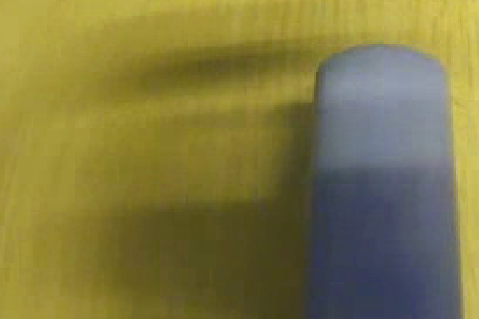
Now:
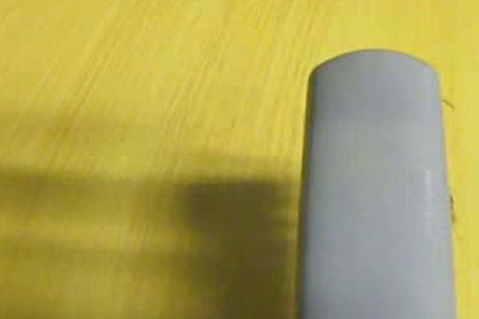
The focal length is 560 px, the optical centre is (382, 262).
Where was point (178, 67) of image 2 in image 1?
hidden
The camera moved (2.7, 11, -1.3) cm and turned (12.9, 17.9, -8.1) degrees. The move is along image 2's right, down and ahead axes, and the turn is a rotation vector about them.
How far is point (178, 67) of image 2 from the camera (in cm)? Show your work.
Match in image 1: hidden, so can't triangulate
Depth ~ 27.4 cm
